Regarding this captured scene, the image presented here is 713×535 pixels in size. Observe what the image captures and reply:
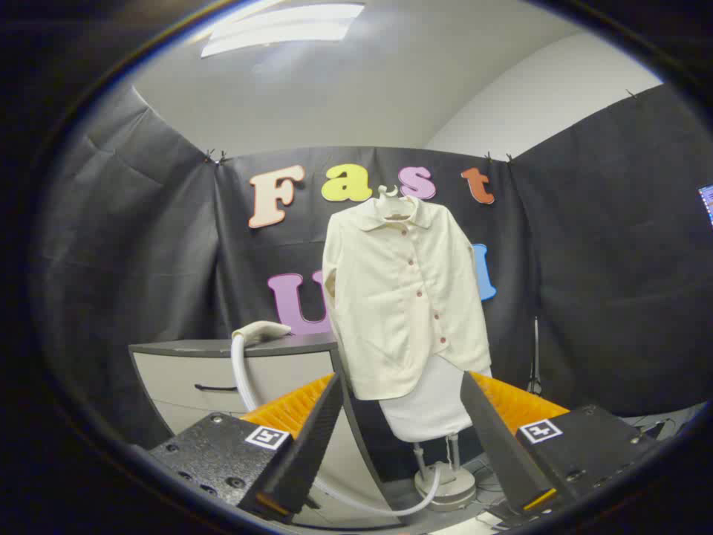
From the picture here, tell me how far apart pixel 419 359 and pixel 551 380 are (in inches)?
38.49

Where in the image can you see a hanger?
(388, 198)

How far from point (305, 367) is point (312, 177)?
0.949 meters

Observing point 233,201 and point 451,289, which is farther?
point 233,201

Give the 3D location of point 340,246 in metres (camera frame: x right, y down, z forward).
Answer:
(-0.043, -0.063, 0.634)

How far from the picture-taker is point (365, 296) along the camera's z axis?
585 millimetres

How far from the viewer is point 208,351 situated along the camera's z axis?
14.80 inches

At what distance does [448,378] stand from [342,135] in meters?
2.605

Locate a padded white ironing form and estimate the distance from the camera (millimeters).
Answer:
[431, 405], 484 millimeters

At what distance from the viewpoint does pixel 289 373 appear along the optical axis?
1.286ft

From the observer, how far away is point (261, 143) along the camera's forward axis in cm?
212.7

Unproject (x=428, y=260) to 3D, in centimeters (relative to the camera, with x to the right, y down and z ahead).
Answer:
(19.4, -2.3, 64.1)

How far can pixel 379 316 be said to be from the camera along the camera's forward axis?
22.42 inches

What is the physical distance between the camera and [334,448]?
0.367 metres

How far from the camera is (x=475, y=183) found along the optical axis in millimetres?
1146

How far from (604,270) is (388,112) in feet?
7.696

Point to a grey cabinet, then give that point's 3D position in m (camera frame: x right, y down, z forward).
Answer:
[220, 371], at (-0.271, 0.216, 0.370)

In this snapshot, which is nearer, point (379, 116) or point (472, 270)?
point (472, 270)

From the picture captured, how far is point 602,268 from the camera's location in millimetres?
635
